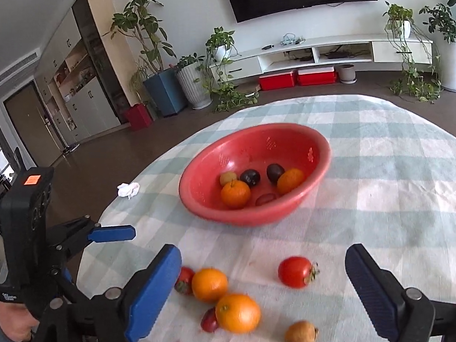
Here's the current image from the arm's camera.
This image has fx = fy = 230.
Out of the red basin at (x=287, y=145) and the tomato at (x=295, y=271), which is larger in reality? red basin
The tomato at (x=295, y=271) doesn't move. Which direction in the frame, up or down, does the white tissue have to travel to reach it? down
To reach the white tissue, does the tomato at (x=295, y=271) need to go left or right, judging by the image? left
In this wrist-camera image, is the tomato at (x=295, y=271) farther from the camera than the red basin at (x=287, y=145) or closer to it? closer
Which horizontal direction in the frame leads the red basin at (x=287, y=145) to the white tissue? left
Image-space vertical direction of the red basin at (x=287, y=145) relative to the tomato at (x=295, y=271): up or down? up
